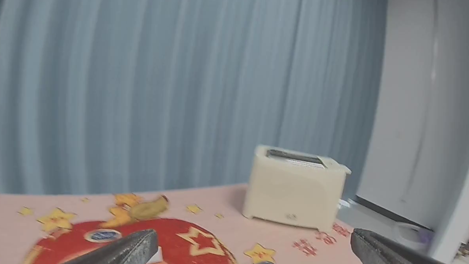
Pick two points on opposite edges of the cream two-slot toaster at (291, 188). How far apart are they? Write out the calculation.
Real span ≈ 22.1 cm
Edges: (248, 180), (341, 198)
Span in pixels = sqrt((341 - 248)^2 + (198 - 180)^2) = 95 px
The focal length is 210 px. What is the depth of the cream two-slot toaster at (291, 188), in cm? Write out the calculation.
Distance = focal length * real span / span in pixels = 210 * 22.1 / 95 = 48.9 cm
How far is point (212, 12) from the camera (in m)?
0.959
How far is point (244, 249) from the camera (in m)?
0.370
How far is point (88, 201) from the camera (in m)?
0.394
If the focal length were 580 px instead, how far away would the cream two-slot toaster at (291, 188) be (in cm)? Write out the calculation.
Distance = focal length * real span / span in pixels = 580 * 22.1 / 95 = 134.9 cm
